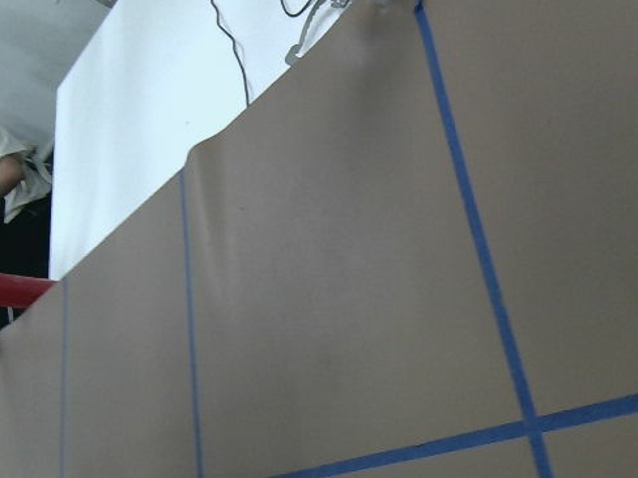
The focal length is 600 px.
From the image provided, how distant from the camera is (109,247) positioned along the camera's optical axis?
30.18 inches

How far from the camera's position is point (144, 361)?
26.08 inches

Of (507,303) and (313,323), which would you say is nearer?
(507,303)

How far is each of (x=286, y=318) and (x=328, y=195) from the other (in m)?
0.110

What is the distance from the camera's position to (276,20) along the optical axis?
0.788 m

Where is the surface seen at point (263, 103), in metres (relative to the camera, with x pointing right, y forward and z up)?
(-0.054, 0.594, 0.131)

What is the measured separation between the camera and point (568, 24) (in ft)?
1.253

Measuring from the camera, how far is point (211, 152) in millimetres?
642

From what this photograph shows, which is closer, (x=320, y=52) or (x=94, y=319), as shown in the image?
(x=320, y=52)

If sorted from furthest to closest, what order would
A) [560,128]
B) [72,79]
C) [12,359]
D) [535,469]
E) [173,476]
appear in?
[72,79]
[12,359]
[173,476]
[560,128]
[535,469]

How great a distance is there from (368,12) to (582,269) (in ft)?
0.954

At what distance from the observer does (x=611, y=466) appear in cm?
31.4

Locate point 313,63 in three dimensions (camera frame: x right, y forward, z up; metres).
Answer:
(-0.005, 0.553, 0.159)

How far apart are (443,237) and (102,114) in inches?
34.00

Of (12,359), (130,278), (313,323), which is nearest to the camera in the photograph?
(313,323)

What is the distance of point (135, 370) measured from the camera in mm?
672

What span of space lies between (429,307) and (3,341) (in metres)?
0.797

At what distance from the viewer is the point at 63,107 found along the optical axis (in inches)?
48.85

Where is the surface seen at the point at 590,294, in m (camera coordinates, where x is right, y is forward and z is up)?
(0.157, 0.340, -0.032)

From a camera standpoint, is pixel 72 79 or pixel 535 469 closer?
pixel 535 469

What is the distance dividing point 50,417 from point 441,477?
60.2cm

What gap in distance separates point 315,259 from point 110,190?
2.092ft

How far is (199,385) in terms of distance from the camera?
58.6 cm
